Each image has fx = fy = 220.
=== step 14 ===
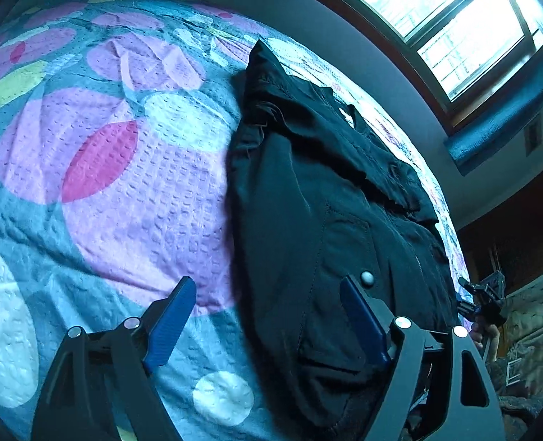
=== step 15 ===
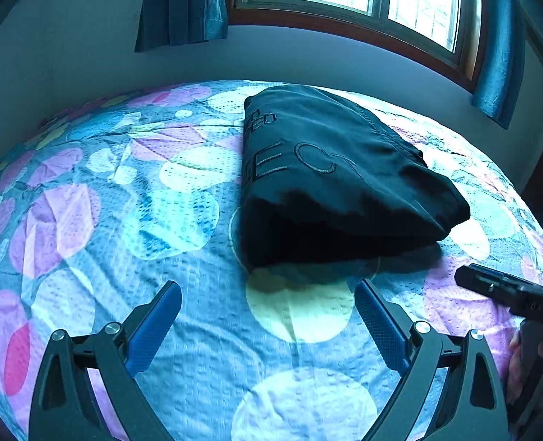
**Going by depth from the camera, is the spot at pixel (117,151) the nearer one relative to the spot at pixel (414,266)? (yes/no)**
no

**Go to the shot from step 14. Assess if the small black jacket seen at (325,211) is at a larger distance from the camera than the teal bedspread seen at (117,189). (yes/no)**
yes

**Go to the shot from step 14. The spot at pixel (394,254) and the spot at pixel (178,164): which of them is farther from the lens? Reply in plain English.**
The farther one is the spot at pixel (394,254).

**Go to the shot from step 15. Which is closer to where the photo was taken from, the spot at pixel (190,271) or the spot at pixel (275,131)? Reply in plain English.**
Pretty sure it's the spot at pixel (190,271).

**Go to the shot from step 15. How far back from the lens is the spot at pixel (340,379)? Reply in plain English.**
Approximately 111 millimeters.

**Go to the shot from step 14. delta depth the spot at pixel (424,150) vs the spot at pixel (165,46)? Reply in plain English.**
Around 887 millimeters, I think.

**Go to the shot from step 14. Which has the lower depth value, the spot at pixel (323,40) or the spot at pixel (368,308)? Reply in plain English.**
The spot at pixel (368,308) is the nearer one.

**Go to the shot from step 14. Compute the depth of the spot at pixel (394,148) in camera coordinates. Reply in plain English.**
Maybe 577 millimeters.

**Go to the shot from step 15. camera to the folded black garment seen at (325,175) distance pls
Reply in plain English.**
Around 156 millimeters.

